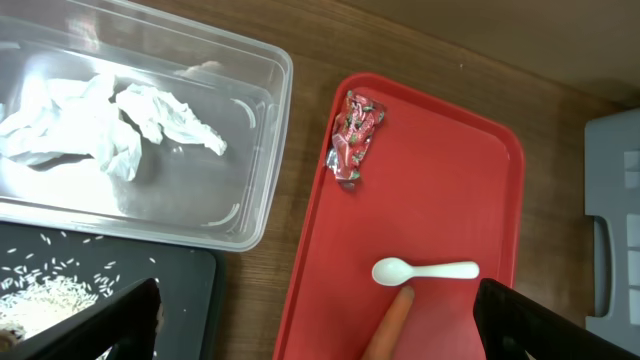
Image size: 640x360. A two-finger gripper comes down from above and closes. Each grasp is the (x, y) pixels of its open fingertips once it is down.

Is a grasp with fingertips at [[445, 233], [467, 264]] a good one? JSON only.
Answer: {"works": false, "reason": "finger_hits_object"}

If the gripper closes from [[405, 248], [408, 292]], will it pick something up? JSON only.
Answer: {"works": false, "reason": "blocked"}

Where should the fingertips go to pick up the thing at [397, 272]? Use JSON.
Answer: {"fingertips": [[425, 257], [426, 283]]}

